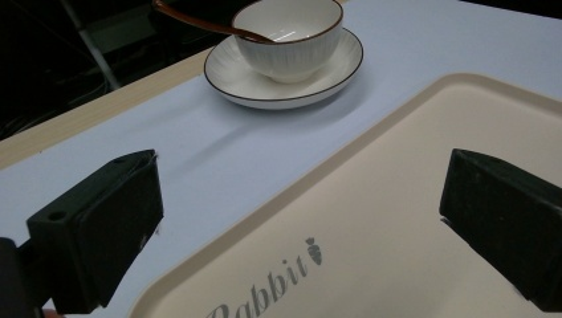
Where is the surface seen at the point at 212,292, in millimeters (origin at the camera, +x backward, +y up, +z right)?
(-188, -87, -45)

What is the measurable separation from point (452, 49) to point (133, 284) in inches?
16.40

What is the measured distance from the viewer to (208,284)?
19.2cm

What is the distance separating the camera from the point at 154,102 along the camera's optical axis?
35.1 centimetres

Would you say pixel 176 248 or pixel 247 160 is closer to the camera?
pixel 176 248

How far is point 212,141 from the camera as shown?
291 millimetres

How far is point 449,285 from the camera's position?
0.572 feet

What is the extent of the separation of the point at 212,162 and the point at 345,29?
9.02 inches

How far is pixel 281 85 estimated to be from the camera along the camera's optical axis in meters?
0.328

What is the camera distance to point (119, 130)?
32.1 centimetres

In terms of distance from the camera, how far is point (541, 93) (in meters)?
0.262

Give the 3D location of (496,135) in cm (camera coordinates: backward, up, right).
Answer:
(-24.9, 2.0, 18.8)

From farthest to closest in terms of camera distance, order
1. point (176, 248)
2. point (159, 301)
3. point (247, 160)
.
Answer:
point (247, 160) → point (176, 248) → point (159, 301)

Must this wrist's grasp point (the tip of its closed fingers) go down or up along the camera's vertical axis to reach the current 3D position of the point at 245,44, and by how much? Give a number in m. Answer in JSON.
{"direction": "up", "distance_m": 0.112}

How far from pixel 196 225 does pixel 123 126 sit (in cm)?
17.4

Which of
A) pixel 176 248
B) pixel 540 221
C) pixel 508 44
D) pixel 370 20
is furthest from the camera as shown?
pixel 370 20

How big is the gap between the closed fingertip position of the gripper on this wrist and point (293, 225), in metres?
0.113

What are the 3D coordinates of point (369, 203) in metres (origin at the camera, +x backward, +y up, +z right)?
(-0.220, -0.034, 0.067)

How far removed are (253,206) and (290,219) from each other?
1.34 inches

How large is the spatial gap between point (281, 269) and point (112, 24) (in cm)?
155.6

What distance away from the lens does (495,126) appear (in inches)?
10.10

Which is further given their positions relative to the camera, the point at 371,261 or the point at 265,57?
the point at 265,57

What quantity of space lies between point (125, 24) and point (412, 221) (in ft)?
5.201

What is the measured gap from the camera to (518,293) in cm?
16.6

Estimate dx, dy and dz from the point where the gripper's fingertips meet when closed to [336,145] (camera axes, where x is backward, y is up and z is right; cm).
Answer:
(-15.7, 1.5, 4.1)

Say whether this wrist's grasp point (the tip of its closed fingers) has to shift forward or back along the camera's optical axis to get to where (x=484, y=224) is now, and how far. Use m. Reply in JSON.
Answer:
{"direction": "back", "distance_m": 0.034}

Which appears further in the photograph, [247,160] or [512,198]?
[247,160]
